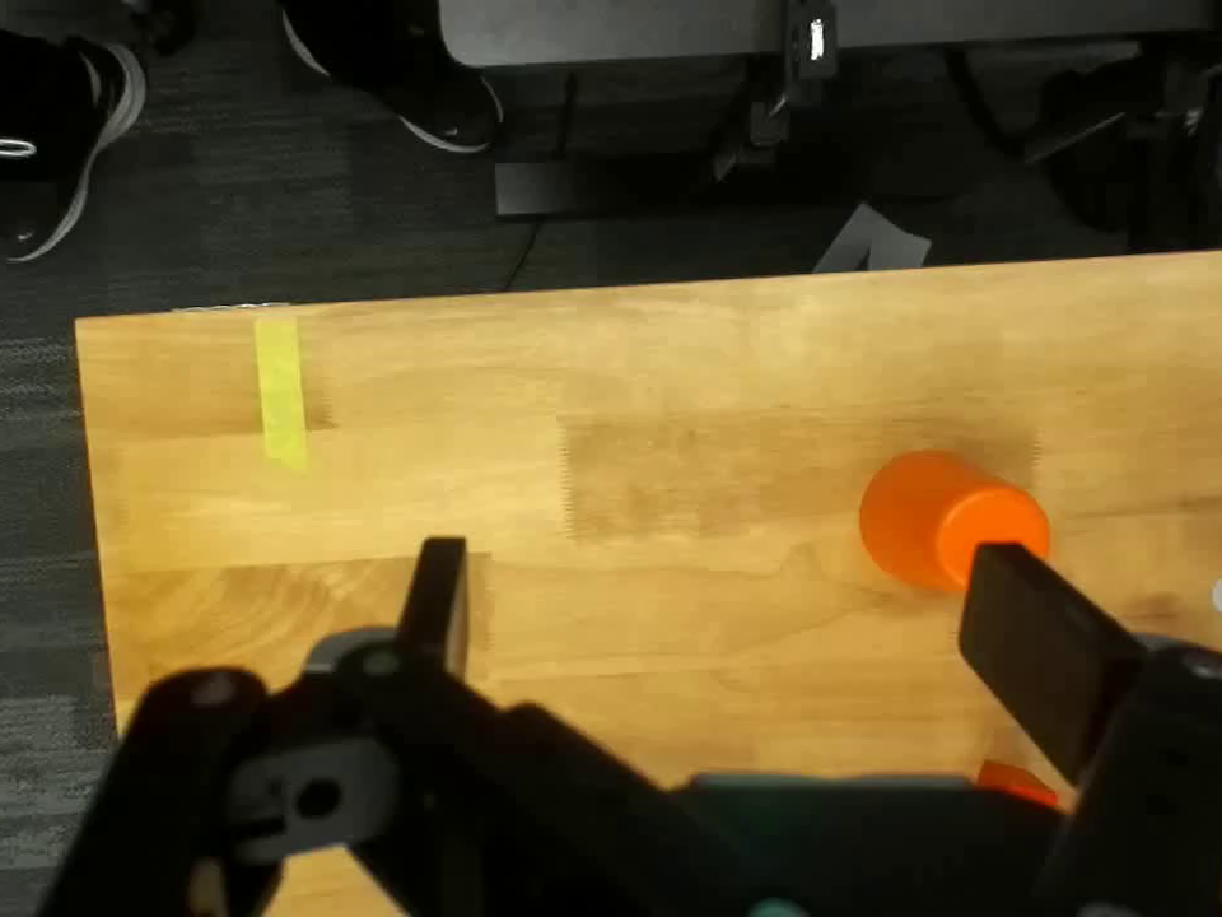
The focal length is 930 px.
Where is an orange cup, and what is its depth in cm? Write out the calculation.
Pixel: (940, 507)
Opposite edges: (922, 588), (983, 472)
Span in the image = sqrt((983 - 922)^2 + (588 - 472)^2) = 131 px
Real span ≈ 6.8 cm
Depth = focal length * real span / span in the image = 930 * 6.8 / 131 = 48.3 cm
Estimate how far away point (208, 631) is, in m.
0.55
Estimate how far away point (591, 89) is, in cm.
127.3
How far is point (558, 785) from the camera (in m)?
0.09
